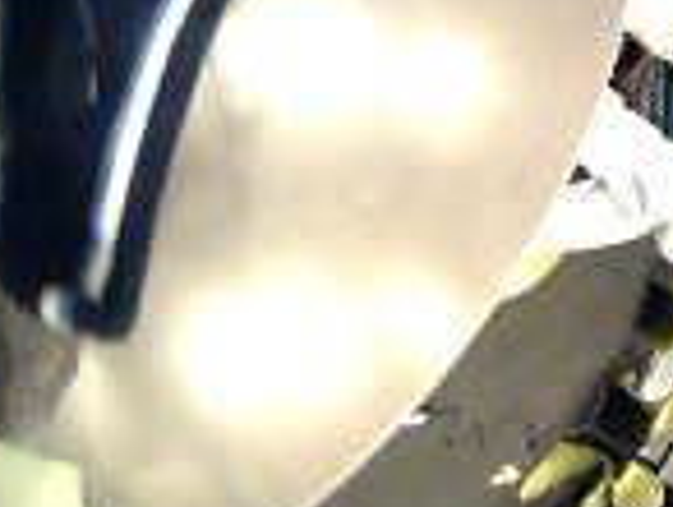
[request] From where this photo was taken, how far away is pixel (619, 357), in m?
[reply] It's about 1.890 meters away.
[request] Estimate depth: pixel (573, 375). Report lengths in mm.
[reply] About 1654 millimeters from the camera.
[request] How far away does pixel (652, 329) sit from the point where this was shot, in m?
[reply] I'd say 1.731 meters.
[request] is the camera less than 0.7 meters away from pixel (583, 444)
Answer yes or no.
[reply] no
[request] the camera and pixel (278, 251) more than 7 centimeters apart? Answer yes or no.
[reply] yes
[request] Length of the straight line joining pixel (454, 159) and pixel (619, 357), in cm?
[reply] roughly 274.8 centimeters
